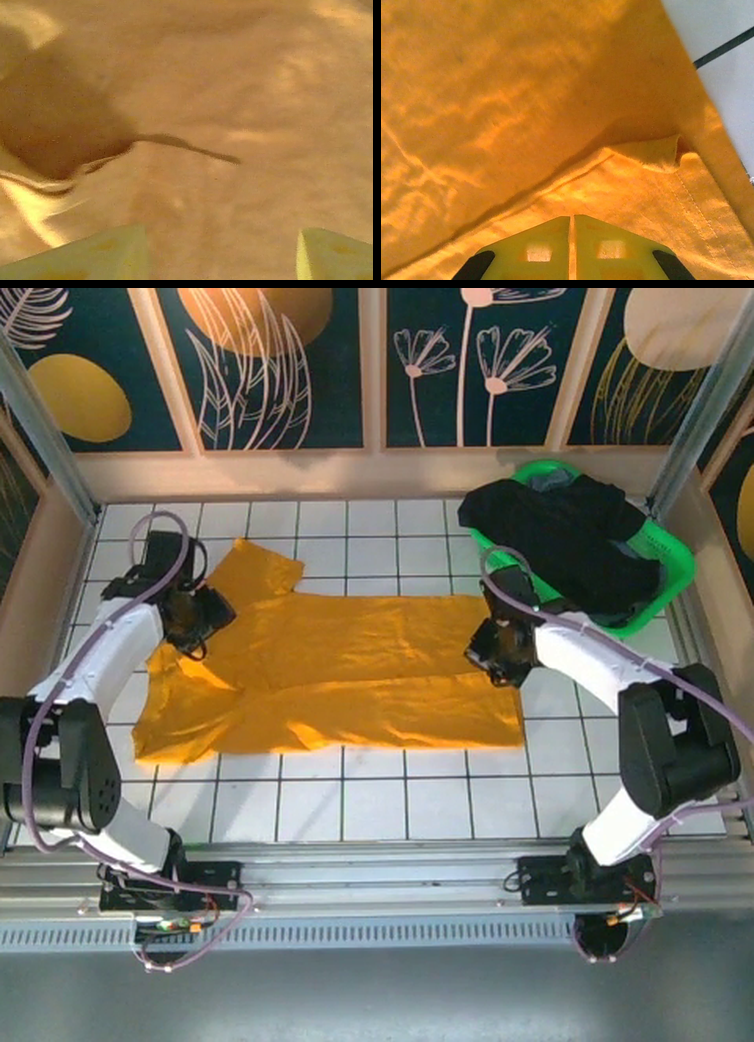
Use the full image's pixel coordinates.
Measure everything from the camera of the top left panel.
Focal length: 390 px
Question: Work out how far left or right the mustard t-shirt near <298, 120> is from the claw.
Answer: 4.5 centimeters to the right.

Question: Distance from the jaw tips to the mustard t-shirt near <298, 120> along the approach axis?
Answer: 12.9 centimeters.

